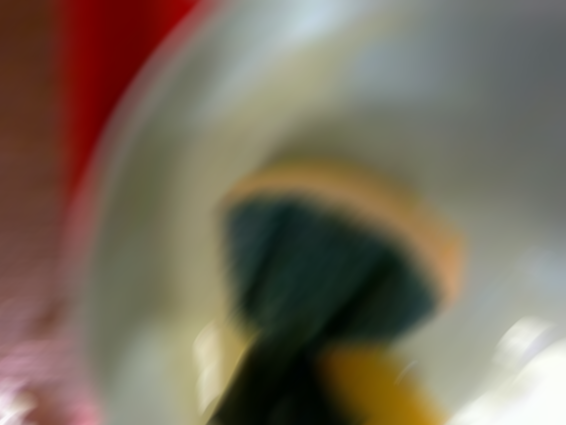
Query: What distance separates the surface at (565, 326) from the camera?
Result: 0.12 meters
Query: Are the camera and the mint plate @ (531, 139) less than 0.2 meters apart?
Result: yes
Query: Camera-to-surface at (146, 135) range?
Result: 0.11 meters
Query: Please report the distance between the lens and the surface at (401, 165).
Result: 0.11 meters
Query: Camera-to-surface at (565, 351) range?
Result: 0.12 meters
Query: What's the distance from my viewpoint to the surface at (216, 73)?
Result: 0.11 meters
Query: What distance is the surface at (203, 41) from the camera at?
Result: 0.11 meters
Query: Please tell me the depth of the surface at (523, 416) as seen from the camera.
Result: 0.12 meters
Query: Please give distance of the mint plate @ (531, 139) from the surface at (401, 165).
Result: 0.04 meters
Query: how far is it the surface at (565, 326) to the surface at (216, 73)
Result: 0.12 meters
